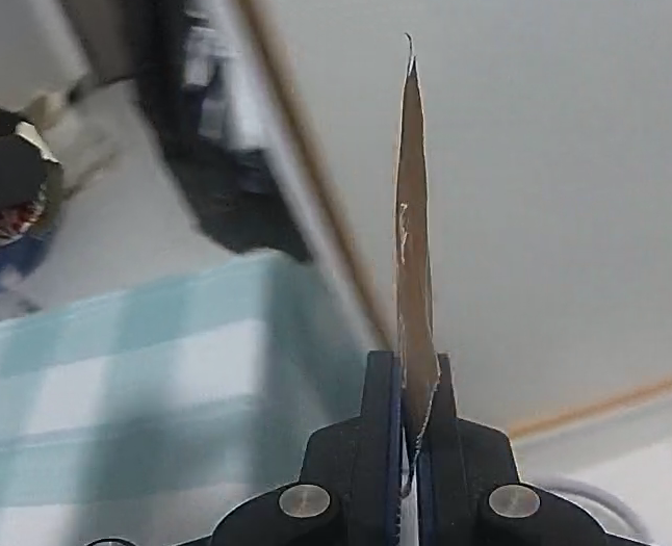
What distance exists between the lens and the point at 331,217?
1.493 ft

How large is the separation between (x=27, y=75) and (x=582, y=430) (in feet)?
7.130

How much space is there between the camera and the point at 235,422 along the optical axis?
0.408 metres

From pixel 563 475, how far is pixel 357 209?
1.416ft

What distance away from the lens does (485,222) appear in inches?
18.55

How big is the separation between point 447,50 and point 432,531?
1.142 ft

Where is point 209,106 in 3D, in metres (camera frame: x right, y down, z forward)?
(-0.106, -0.135, 0.514)

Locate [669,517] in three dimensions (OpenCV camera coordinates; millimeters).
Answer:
(348, 275, 594)

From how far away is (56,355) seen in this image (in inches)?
19.76

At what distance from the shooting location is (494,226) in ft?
1.559

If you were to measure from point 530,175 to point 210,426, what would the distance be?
0.929 feet

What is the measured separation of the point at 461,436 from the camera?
3.79 inches

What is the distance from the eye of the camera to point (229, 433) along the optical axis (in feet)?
1.321

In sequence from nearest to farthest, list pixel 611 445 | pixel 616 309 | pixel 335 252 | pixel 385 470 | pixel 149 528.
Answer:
pixel 385 470, pixel 149 528, pixel 335 252, pixel 616 309, pixel 611 445

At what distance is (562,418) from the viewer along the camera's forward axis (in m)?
0.669

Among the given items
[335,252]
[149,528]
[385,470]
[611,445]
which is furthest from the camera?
[611,445]

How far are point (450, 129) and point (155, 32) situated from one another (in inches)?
10.53

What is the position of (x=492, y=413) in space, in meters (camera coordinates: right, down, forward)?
(0.158, 0.147, 0.642)

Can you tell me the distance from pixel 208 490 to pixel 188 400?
0.252 feet

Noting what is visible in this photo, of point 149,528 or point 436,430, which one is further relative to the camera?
point 149,528

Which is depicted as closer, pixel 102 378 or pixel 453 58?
pixel 453 58

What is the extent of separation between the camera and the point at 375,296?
1.665ft
